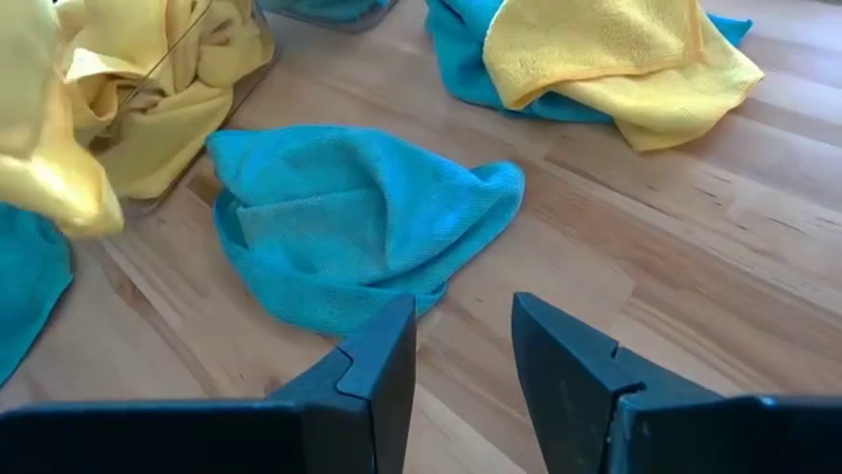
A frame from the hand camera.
1. how far forward along the gripper's axis is the yellow towel seen at (636, 57) relative to the finger tips
About 21.4 cm
2. gripper has to go left to reach the teal-blue microfiber towel seen at (355, 217)? (Y/N)
Y
3. Which vertical way does the arm shift, in its camera's picture, to aim straight at the yellow towel seen at (636, 57)?
Up
4. Along the approach direction, how far must the gripper still advance to reach the teal-blue microfiber towel seen at (355, 217)?
About 19.5 cm
5. distance from fingertips to the teal towel seen at (461, 19)?
About 29.1 cm
6. How far to the side of the end effector does the yellow towel seen at (636, 57) lie?
Right: 12.8 cm
